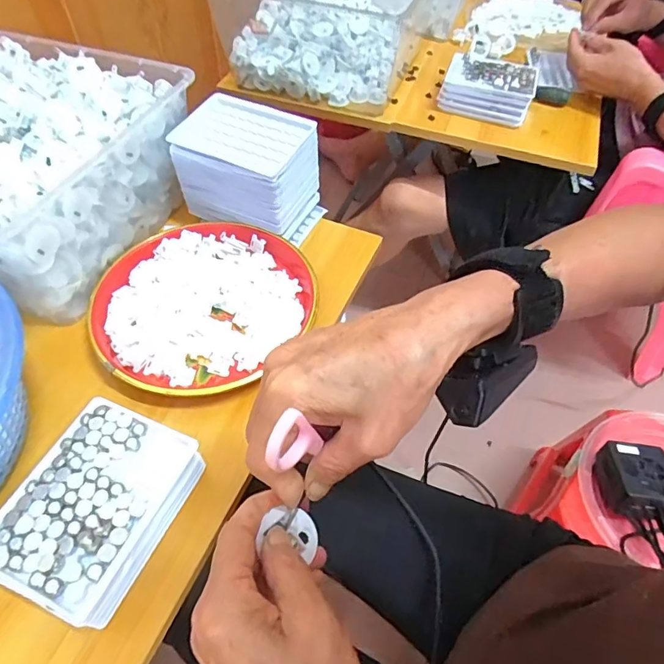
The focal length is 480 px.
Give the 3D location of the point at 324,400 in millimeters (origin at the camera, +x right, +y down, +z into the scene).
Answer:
(-3, 30, 211)

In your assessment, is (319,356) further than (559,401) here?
No

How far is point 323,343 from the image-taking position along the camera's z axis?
227mm

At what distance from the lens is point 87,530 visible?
0.32 meters

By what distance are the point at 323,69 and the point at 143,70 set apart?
300mm

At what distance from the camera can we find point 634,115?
743 millimetres

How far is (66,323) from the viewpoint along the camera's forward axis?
49.2cm

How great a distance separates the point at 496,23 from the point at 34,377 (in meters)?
0.95

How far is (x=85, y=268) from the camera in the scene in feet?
1.59

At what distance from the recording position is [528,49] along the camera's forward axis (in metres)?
0.84

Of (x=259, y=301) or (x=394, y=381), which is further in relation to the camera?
(x=259, y=301)

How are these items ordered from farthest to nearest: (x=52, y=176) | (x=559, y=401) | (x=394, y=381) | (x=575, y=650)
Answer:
1. (x=559, y=401)
2. (x=52, y=176)
3. (x=575, y=650)
4. (x=394, y=381)

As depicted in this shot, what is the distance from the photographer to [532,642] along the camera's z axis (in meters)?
0.31

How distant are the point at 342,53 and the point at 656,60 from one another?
584 millimetres

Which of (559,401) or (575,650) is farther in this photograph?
(559,401)

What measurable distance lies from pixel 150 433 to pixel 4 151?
0.29m

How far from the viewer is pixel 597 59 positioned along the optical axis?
700mm

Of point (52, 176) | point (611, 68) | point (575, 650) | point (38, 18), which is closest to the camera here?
point (575, 650)

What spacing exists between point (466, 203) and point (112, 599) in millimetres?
727

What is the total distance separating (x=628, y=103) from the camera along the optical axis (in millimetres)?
734

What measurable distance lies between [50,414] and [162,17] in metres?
0.88

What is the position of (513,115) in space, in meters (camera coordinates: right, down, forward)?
(0.266, -0.317, 0.707)

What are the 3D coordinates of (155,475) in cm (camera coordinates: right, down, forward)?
(-12.8, 10.4, 34.9)
